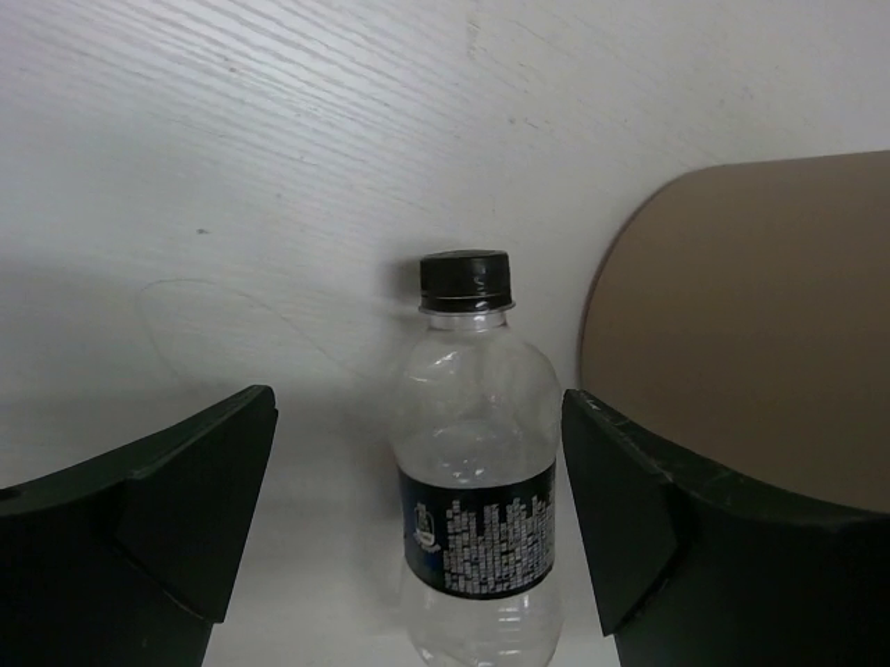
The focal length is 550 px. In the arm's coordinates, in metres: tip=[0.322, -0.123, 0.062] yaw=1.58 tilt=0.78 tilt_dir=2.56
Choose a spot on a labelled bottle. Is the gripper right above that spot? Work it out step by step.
Labelled bottle: pixel (474, 434)
Spot straight below the gripper: (346, 350)
Gap right in the picture ≈ 0.026 m
Gap up in the picture ≈ -0.019 m
Picture right, in the arm's axes = (cos(yaw), sin(yaw)) = (cos(1.58), sin(1.58)) = (-0.009, 1.000)
Picture up, in the arm's axes = (-sin(yaw), cos(yaw)) = (-1.000, -0.009)
Move = gap right * picture right + gap up * picture up = 0.026 * (-0.009, 1.000) + (-0.019) * (-1.000, -0.009) = (0.019, 0.026) m
Goal = tip + move = (0.322, -0.123) + (0.019, 0.026) = (0.341, -0.097) m
Distance to move = sqrt(0.019^2 + 0.026^2) = 0.032 m
Lined up (within 0.02 m)? 0.032 >= 0.02, so no
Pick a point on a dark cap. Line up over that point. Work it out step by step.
Dark cap: pixel (462, 281)
Spot straight below the gripper: (346, 350)
Gap right in the picture ≈ 0.026 m
Gap up in the picture ≈ 0.028 m
Picture right, in the arm's axes = (cos(yaw), sin(yaw)) = (cos(1.58), sin(1.58)) = (-0.009, 1.000)
Picture up, in the arm's axes = (-sin(yaw), cos(yaw)) = (-1.000, -0.009)
Move = gap right * picture right + gap up * picture up = 0.026 * (-0.009, 1.000) + 0.028 * (-1.000, -0.009) = (-0.028, 0.026) m
Goal = tip + move = (0.322, -0.123) + (-0.028, 0.026) = (0.294, -0.097) m
Distance to move = sqrt((-0.028)^2 + 0.026^2) = 0.038 m
Lined up already (within 0.02 m)? 0.038 >= 0.02, so no
